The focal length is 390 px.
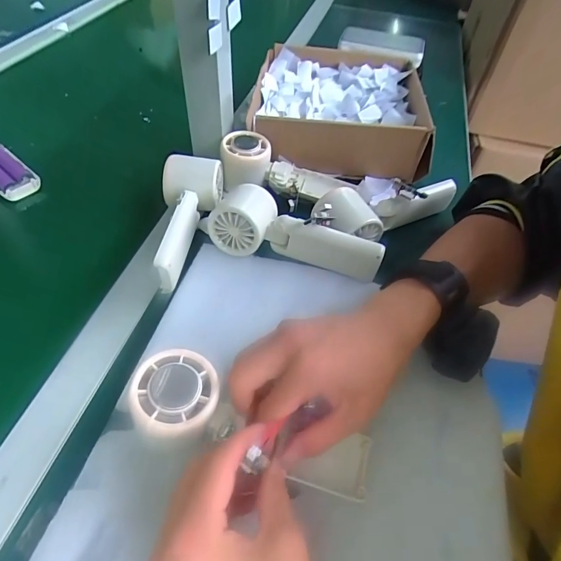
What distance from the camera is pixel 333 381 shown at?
24.2 cm

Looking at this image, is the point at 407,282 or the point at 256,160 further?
the point at 256,160

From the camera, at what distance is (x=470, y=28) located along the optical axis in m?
0.859

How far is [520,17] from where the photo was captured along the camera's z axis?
593 millimetres

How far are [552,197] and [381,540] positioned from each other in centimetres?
28.9

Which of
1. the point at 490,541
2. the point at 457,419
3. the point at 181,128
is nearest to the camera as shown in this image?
the point at 490,541

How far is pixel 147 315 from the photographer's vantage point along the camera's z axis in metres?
0.348

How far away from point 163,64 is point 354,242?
3.841 ft

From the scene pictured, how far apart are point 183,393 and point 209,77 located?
31.0 centimetres

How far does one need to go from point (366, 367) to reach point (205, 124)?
12.76 inches

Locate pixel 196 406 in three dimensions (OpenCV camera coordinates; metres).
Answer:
(-0.052, 0.078, 0.245)

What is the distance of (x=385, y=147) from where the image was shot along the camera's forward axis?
459 millimetres

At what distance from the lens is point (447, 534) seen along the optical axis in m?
0.252

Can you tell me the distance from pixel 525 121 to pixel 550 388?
617 millimetres

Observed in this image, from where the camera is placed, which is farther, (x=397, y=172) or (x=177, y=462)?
(x=397, y=172)

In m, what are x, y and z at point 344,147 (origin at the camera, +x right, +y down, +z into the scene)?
(0.076, -0.156, 0.464)

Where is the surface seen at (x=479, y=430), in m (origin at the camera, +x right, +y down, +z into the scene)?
(0.141, 0.106, 0.279)

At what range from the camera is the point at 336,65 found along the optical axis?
567mm

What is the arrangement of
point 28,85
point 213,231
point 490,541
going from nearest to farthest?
1. point 490,541
2. point 213,231
3. point 28,85

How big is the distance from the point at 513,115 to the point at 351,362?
68.7 cm

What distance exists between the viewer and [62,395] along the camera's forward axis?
11.80 inches

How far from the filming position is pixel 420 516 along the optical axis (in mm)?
259

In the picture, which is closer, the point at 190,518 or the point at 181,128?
the point at 190,518
